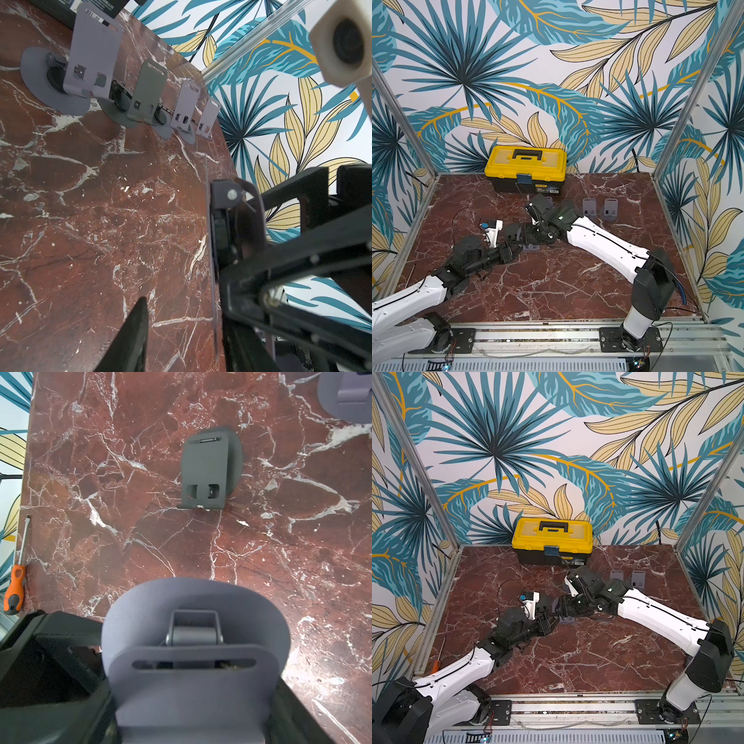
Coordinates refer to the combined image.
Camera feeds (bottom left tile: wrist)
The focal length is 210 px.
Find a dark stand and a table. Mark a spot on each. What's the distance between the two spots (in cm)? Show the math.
Dark stand: pixel (207, 472), depth ≈ 25.0 cm
Table: pixel (318, 565), depth ≈ 22.2 cm
Difference across the image ≈ 15.5 cm
Depth difference = 25.0 − 22.2 = 2.8 cm
Total distance = √(difference across the image² + depth difference²) = √(15.5² + 2.8²) = 15.8 cm
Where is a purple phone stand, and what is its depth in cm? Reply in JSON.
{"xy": [194, 662], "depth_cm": 7.2}
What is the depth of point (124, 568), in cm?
33.3
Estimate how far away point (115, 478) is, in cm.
33.4
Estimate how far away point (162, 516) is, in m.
0.300
